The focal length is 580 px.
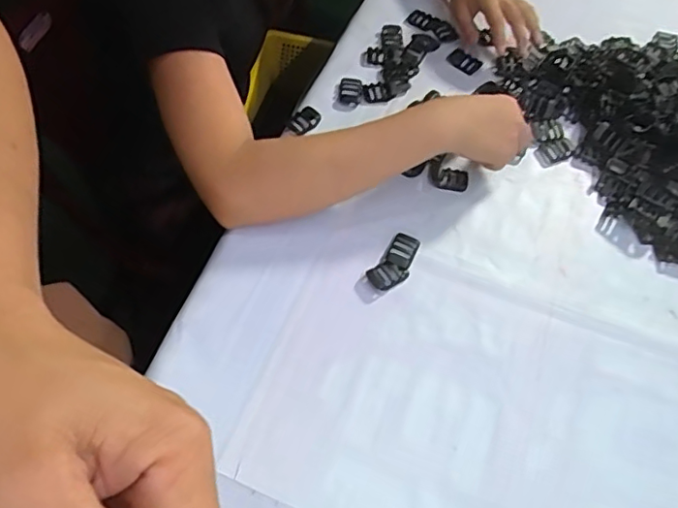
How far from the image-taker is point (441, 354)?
1.655 ft

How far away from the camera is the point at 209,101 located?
52.6 centimetres

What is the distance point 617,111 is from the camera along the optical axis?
25.73 inches

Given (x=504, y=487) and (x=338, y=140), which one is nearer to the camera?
(x=504, y=487)

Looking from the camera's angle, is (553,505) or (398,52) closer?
(553,505)

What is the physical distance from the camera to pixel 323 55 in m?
0.914

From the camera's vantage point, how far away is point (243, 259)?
533mm

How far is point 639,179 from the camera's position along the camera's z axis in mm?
614

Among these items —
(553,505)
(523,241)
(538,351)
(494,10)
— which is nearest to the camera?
(553,505)

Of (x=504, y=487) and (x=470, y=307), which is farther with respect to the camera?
(x=470, y=307)

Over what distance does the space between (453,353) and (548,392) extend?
8.6 cm

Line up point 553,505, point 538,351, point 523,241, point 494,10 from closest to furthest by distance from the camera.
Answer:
1. point 553,505
2. point 538,351
3. point 523,241
4. point 494,10

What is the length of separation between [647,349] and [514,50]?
0.380m

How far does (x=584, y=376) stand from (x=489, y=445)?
0.113m

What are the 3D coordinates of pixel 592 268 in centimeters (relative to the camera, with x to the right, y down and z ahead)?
(25.2, 1.4, 57.7)

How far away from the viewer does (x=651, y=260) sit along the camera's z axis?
0.586 m

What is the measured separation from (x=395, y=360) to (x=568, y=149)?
1.080 ft

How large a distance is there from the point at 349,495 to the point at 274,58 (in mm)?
714

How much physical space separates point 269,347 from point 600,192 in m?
0.395

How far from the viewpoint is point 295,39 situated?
91.0 centimetres

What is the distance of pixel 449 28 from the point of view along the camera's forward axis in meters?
0.733

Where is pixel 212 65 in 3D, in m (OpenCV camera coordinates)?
(-0.116, -0.173, 0.532)

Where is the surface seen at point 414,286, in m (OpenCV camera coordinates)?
(0.070, 0.030, 0.539)
